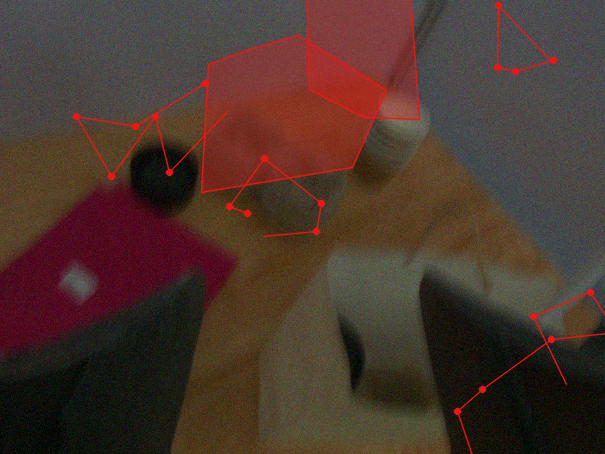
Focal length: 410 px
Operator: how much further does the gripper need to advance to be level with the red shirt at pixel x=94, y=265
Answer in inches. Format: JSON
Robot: {"answer_in": 8.1}
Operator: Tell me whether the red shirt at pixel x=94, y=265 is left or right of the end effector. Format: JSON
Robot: {"answer": "left"}
